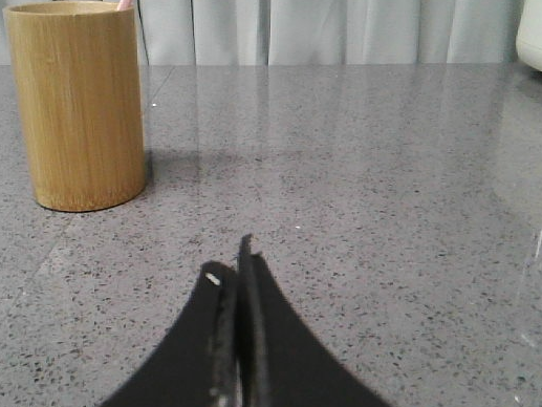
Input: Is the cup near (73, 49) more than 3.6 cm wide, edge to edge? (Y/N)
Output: Y.
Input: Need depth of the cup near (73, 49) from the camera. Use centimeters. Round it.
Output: 31 cm.
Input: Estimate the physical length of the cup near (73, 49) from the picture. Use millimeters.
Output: 150 mm.
